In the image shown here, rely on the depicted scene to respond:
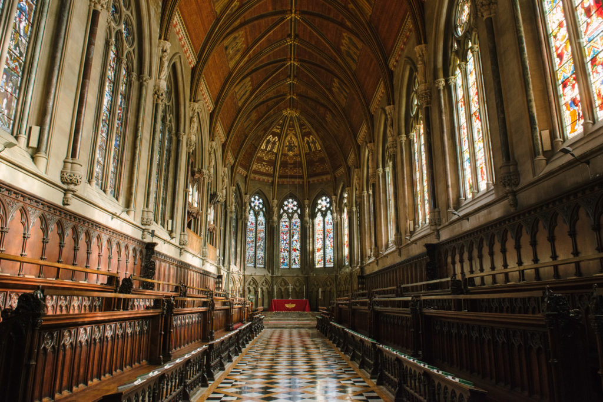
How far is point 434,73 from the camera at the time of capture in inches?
547

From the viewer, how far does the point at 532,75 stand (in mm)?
8336

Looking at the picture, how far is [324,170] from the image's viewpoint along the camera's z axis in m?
34.8

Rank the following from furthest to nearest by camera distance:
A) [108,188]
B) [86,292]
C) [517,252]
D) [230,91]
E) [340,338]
[230,91] → [340,338] → [108,188] → [517,252] → [86,292]

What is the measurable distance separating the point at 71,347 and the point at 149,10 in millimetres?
12165

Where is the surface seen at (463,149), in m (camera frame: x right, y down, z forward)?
(5.09, -1.61, 12.45)

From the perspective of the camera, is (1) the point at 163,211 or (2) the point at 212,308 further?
(1) the point at 163,211

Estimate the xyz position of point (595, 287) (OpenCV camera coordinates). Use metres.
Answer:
(2.63, 0.77, 3.53)

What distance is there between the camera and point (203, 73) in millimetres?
20109

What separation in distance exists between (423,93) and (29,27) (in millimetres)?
11615

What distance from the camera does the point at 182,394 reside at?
19.1 feet

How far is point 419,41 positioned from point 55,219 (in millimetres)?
12841

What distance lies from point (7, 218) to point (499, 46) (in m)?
10.9

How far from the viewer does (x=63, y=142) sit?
8555 millimetres

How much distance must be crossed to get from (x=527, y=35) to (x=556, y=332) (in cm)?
723

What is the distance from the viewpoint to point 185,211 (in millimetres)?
18234

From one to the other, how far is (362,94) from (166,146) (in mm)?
11452

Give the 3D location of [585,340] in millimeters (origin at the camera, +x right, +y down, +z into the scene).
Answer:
(3075, 1514, 4285)

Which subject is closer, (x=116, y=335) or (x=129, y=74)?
(x=116, y=335)

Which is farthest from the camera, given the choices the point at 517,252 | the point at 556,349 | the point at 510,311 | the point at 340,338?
the point at 340,338

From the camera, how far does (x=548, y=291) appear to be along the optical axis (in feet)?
12.9

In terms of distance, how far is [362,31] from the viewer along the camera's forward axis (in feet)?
61.6
